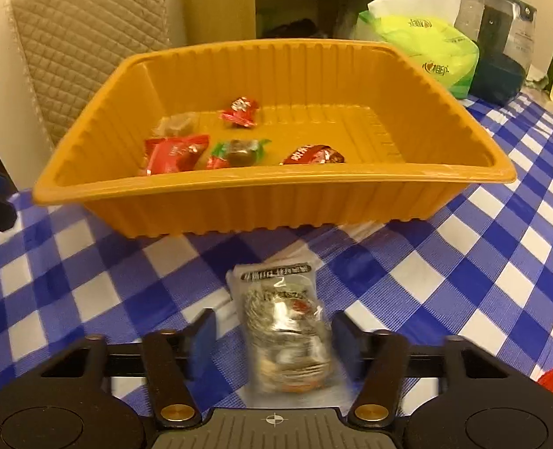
Prompt: i need the depth for point (530, 79)
I need it in cm. Leave out the unit.
Response: 45.5

Prompt: Would you say point (476, 440) sits under 6.8 centimeters away from the camera?
Response: Yes.

Prompt: how far away is point (431, 143) from the camera in this shot
I need it in cm. Leave out the unit.
Response: 22.2

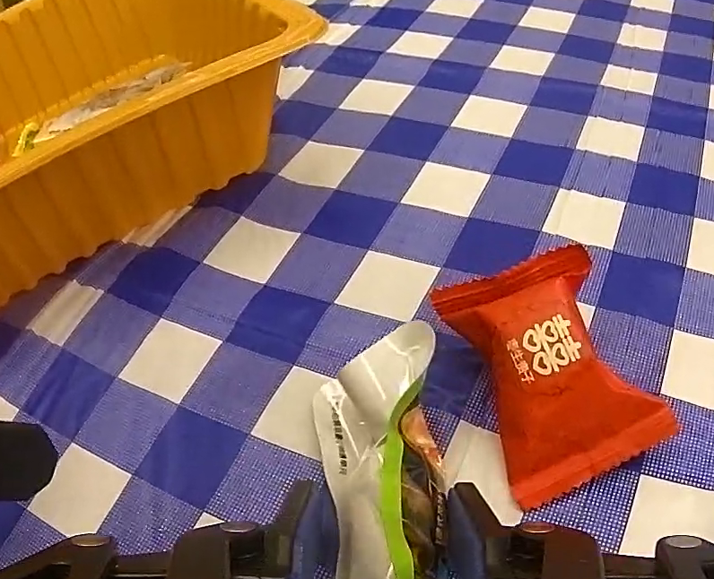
Prompt: i need the depth for point (552, 67)
I need it in cm. Leave out the unit.
Response: 31.3

Prompt: Would you say point (346, 75) sits under 20 centimeters away from the camera?
Response: No.

Prompt: how far away is point (363, 196) from the camera in this shot
I need it in cm. Leave out the unit.
Response: 26.3

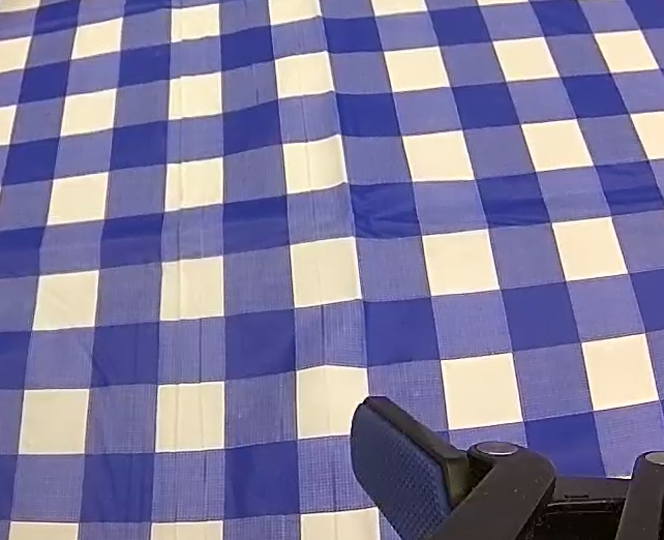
Prompt: i need the depth for point (178, 11)
I need it in cm. Leave out the unit.
Response: 40.2

Prompt: Would you say point (302, 82) sits under 20 centimeters away from the camera?
Response: No.

Prompt: how far away is point (420, 380) from the camera in this shot
I need it in cm. Leave out the unit.
Response: 28.8

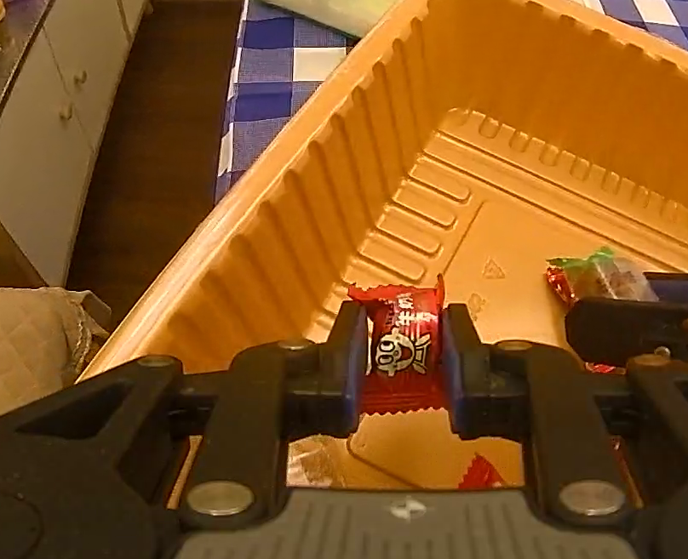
Prompt: i need the depth for point (679, 327)
I need it in cm. Leave out the unit.
Response: 13.7

Prompt: Would you say point (619, 279) sits under 40 centimeters away from the camera?
Response: Yes.

Prompt: how far away is point (120, 47) from the camera in this shot
I need it in cm. Leave out the unit.
Response: 112.4

